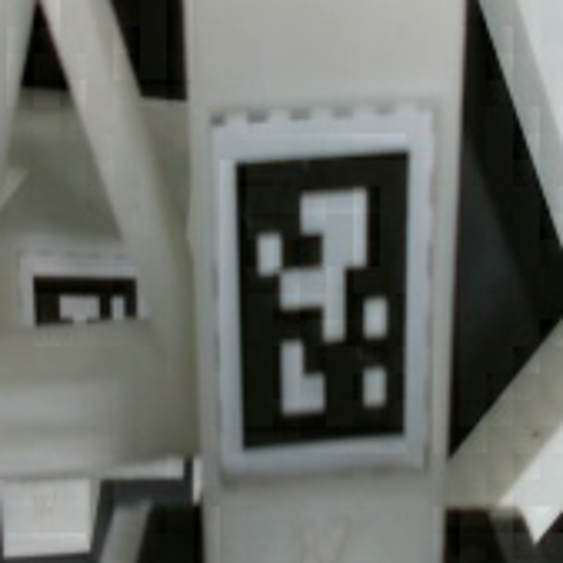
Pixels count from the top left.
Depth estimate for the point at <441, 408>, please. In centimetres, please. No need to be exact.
Somewhere near 7 cm.
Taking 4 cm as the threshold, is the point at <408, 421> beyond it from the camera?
yes
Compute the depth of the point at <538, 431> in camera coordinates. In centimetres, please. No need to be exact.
Close to 21 cm.
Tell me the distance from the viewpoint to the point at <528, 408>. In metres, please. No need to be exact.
It's 0.21 m away.
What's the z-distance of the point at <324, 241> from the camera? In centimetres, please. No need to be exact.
About 7 cm.
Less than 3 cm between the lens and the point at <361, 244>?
no
